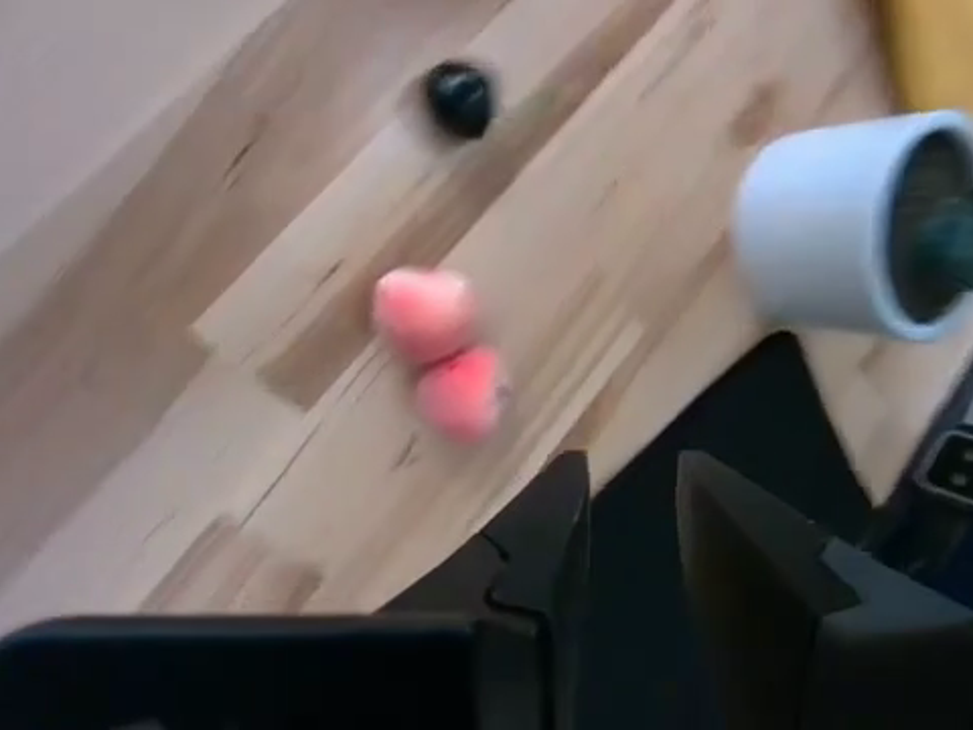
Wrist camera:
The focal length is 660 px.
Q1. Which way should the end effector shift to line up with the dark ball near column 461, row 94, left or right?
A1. left

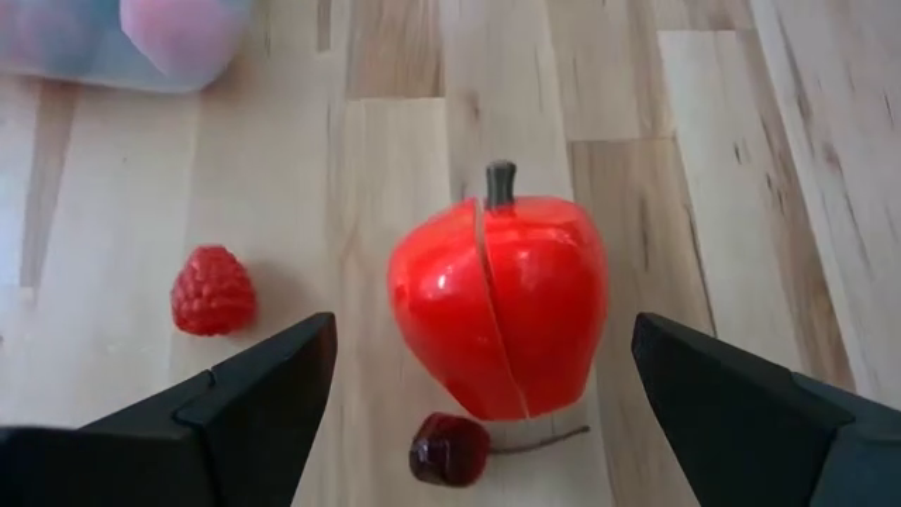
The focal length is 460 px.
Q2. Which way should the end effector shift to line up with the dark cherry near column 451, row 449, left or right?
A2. left

